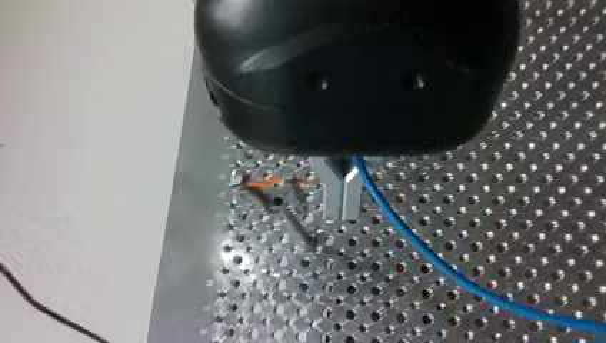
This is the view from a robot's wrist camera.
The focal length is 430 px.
So how far away from us is the point at x=306, y=172 in this picture, in inches? A rough figure will do. Return JSON.
Answer:
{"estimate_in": 15}
Say whether the point at x=316, y=299 is located less than 8.4in from the camera that shot this. Return JSON.
Answer:
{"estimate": false}
Checking: how far is the point at x=177, y=319 from my camera right now, in inches? A rough figure will do. Return JSON.
Answer:
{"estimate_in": 15}
Find the depth of the point at x=182, y=209. Measure in inches. A rough figure will do. Return JSON.
Answer:
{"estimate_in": 16}
